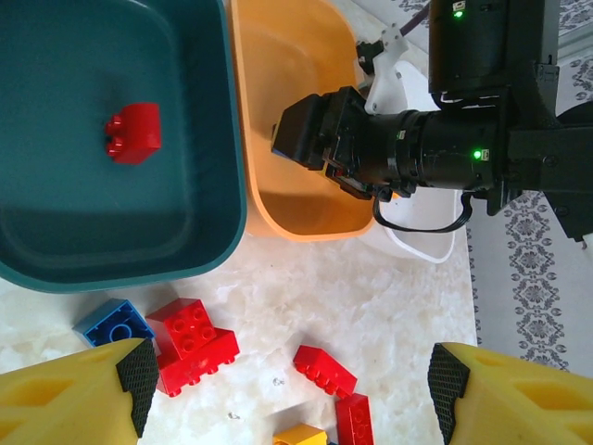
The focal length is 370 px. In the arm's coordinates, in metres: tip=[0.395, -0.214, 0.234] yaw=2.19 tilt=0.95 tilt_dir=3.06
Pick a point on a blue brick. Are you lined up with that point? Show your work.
Blue brick: at (116, 320)
Where the gripper would land if lowered vertically: (98, 327)
Error right in the image ≈ 0.010 m
Error up in the image ≈ 0.004 m
Image right, in the arm's axes = (cos(yaw), sin(yaw)) = (cos(2.19), sin(2.19)) = (-0.580, 0.814)
Image up, in the arm's axes = (-sin(yaw), cos(yaw)) = (-0.814, -0.580)
Move = error right · image right + error up · image up = 0.010 · (-0.580, 0.814) + 0.004 · (-0.814, -0.580) = (-0.009, 0.006) m
Target = tip + move = (0.395, -0.214) + (-0.009, 0.006) = (0.386, -0.208) m
Distance to move = √((-0.009)² + 0.006²) = 0.011 m
Lined up (within 0.02 m)? 0.011 < 0.02, so yes
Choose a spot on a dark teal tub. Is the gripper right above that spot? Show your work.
Dark teal tub: at (89, 222)
Where the gripper would land if lowered vertically: (98, 327)
Error right in the image ≈ -0.006 m
Error up in the image ≈ 0.071 m
Image right, in the arm's axes = (cos(yaw), sin(yaw)) = (cos(2.19), sin(2.19)) = (-0.580, 0.814)
Image up, in the arm's axes = (-sin(yaw), cos(yaw)) = (-0.814, -0.580)
Move = error right · image right + error up · image up = -0.006 · (-0.580, 0.814) + 0.071 · (-0.814, -0.580) = (-0.054, -0.046) m
Target = tip + move = (0.395, -0.214) + (-0.054, -0.046) = (0.341, -0.260) m
Distance to move = √((-0.054)² + (-0.046)²) = 0.071 m
Lined up (within 0.02 m)? 0.071 ≥ 0.02, so no
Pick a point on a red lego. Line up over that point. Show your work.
Red lego: at (132, 130)
Where the gripper would land if lowered vertically: (98, 327)
Error right in the image ≈ 0.004 m
Error up in the image ≈ 0.130 m
Image right, in the arm's axes = (cos(yaw), sin(yaw)) = (cos(2.19), sin(2.19)) = (-0.580, 0.814)
Image up, in the arm's axes = (-sin(yaw), cos(yaw)) = (-0.814, -0.580)
Move = error right · image right + error up · image up = 0.004 · (-0.580, 0.814) + 0.130 · (-0.814, -0.580) = (-0.108, -0.072) m
Target = tip + move = (0.395, -0.214) + (-0.108, -0.072) = (0.287, -0.286) m
Distance to move = √((-0.108)² + (-0.072)²) = 0.130 m
Lined up already (within 0.02 m)? 0.130 ≥ 0.02, so no
